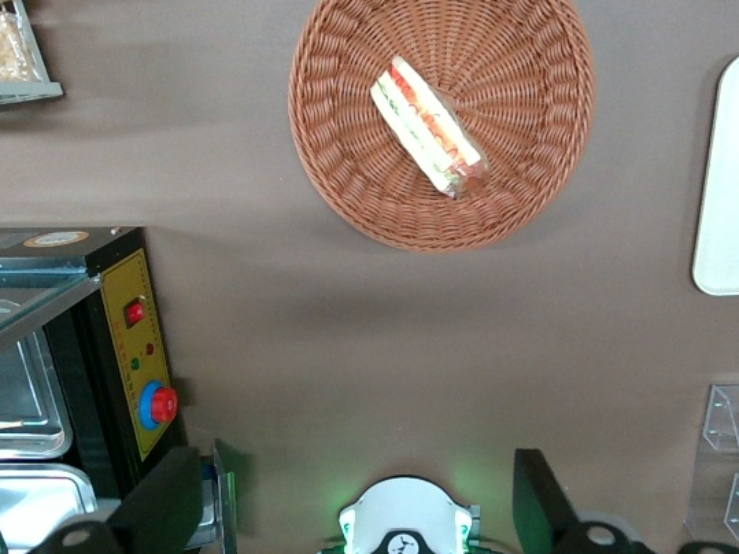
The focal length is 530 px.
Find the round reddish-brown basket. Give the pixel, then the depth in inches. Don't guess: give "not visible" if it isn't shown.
(x=357, y=184), 22.6 inches
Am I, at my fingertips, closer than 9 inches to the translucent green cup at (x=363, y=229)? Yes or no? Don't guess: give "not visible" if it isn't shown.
not visible
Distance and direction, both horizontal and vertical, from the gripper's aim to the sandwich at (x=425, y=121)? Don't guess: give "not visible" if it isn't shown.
right by 1.4 inches; up by 5.8 inches
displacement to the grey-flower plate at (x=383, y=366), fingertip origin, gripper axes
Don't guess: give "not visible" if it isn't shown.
not visible
